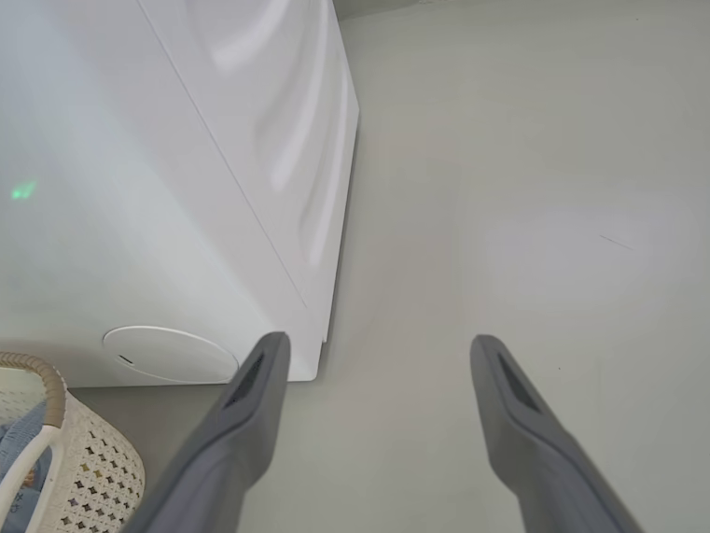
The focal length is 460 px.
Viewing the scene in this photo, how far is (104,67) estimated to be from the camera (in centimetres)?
17.2

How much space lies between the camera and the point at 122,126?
0.187 meters

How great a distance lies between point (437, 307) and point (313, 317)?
0.118 metres

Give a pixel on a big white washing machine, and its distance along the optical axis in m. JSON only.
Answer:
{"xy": [50, 171], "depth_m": 0.210}

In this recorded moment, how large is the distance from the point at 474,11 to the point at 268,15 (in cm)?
49.5

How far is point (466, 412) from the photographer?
357mm

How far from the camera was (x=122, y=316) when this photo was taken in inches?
12.66

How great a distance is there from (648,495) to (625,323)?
5.13 inches

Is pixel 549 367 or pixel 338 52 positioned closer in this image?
pixel 549 367

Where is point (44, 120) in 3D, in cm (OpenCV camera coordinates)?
(-12.7, -5.9, 18.7)

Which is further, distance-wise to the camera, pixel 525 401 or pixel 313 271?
pixel 313 271

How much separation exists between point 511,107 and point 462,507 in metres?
0.448

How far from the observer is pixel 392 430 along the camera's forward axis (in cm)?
36.4

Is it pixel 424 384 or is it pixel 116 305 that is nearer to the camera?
pixel 116 305

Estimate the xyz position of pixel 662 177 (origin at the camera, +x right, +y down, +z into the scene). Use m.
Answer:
(0.301, -0.087, 0.439)

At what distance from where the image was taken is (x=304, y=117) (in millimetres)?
391

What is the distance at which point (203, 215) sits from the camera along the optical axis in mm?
234

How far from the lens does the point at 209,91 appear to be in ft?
0.788
